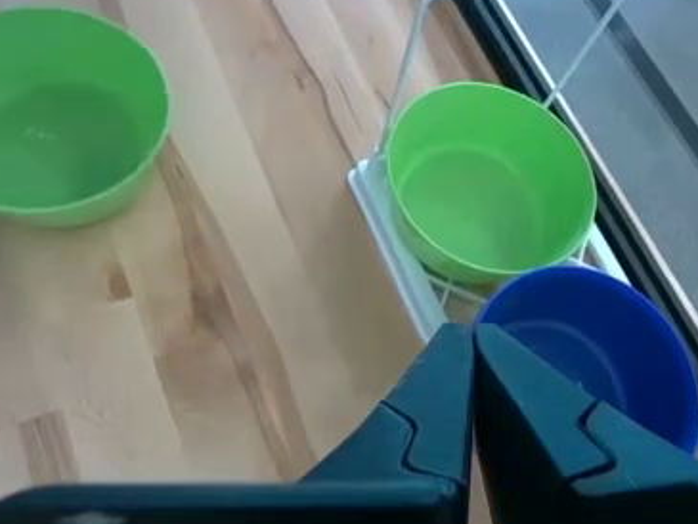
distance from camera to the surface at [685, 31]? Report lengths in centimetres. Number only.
178.1
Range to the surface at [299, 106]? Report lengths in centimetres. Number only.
39.9
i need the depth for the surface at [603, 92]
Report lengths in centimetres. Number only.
162.3
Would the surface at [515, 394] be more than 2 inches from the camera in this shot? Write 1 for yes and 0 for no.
1
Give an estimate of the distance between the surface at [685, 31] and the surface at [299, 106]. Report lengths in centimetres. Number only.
184.6
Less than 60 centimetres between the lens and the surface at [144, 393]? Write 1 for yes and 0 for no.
1
